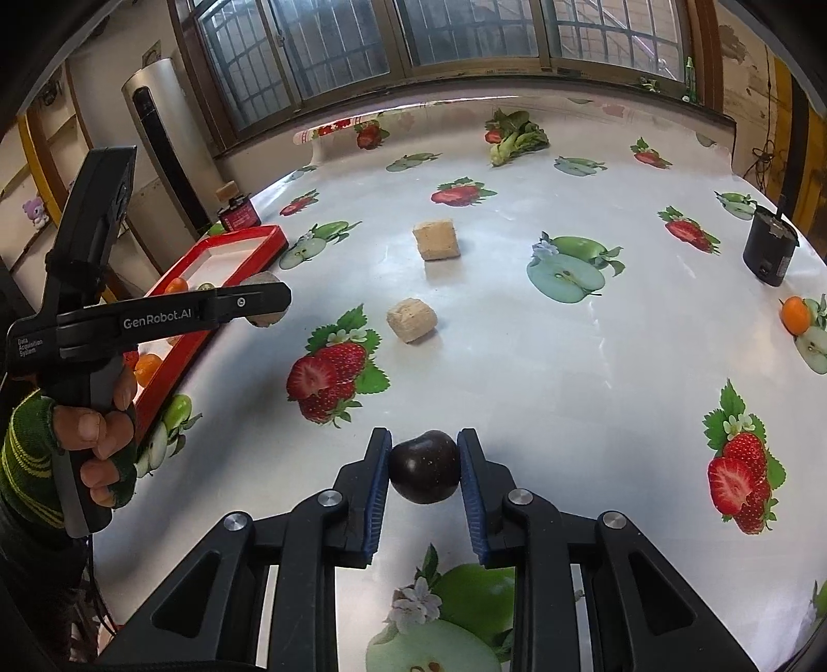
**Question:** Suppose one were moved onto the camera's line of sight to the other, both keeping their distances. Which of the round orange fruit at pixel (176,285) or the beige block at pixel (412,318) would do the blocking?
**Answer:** the beige block

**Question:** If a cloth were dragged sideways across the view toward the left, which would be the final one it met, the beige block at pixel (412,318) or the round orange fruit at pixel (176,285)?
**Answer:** the round orange fruit

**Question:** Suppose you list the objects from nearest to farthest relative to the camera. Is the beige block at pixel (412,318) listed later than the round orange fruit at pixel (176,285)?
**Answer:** no

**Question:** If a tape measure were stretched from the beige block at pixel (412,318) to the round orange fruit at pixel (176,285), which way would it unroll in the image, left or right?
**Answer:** left

